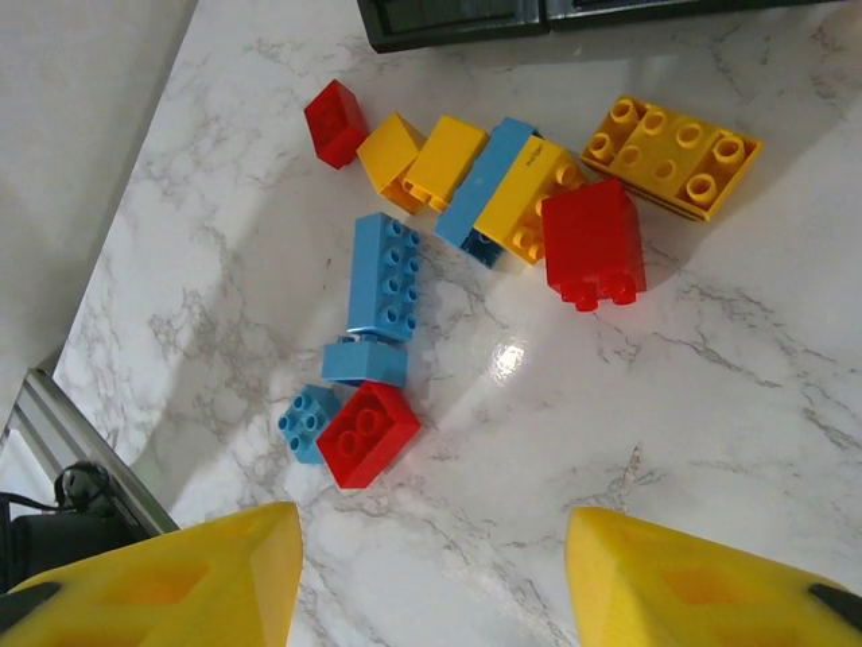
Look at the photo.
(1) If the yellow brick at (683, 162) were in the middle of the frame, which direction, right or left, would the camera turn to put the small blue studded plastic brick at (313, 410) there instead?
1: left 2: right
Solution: 1
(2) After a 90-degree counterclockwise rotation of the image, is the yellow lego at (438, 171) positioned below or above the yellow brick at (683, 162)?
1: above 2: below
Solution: 2
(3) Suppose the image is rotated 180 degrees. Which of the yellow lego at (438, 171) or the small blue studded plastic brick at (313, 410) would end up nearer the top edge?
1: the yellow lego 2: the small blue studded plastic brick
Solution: 2
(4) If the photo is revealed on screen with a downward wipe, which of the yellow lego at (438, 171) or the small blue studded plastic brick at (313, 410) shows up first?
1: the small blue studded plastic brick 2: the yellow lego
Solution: 2
